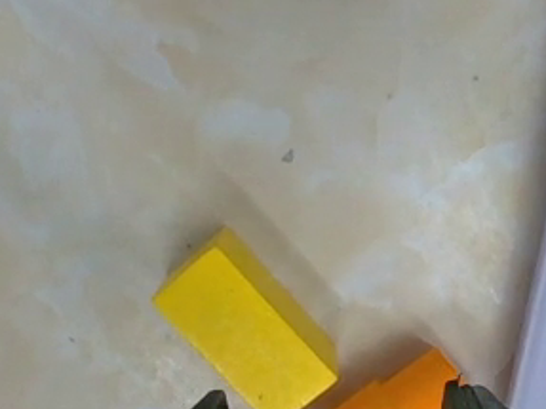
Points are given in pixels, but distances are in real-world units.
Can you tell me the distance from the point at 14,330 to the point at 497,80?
0.160m

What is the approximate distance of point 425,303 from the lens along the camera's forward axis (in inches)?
9.52

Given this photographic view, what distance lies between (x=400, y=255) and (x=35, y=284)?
10.8 cm

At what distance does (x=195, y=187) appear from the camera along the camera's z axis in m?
0.241

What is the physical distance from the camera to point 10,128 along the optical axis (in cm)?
24.2

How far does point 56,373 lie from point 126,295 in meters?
0.034

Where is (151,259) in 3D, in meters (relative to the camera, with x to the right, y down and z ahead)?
(-0.035, 0.017, 0.246)

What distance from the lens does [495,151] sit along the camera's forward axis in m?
0.233

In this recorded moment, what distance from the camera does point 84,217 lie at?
0.245 metres

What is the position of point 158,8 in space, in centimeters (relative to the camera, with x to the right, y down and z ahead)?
(-3.0, -5.2, 23.3)

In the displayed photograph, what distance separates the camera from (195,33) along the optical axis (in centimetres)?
23.3

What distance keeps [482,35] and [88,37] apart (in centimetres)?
10.8

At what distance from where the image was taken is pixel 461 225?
0.777ft

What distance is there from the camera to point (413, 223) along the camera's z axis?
23.8 centimetres

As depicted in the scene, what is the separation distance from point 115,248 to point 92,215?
0.011 meters

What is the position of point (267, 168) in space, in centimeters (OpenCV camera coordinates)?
(-0.1, -1.0, 23.8)

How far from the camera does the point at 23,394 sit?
256 mm

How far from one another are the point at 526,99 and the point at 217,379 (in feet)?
0.402
